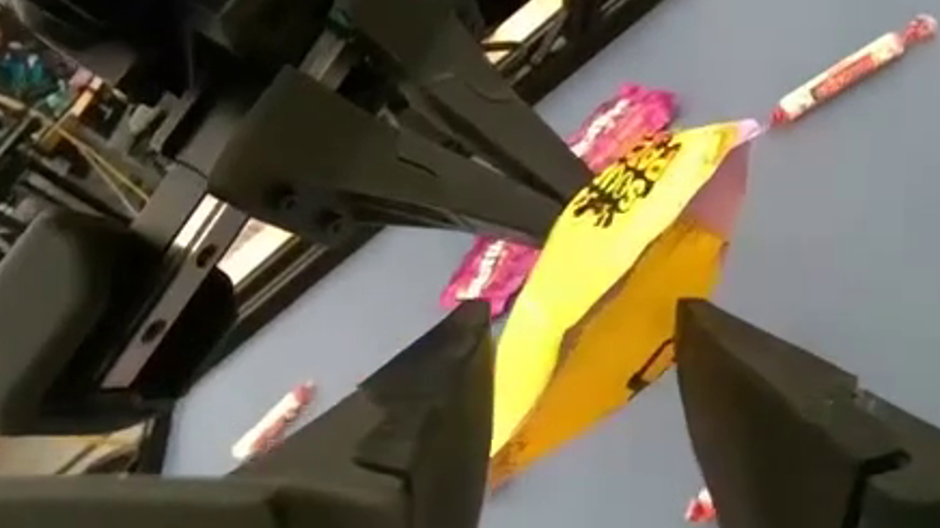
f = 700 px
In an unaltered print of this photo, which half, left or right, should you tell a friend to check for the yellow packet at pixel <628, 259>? right
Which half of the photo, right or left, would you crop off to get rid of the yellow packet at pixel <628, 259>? right
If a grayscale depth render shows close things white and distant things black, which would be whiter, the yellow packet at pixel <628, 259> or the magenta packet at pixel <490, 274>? the yellow packet
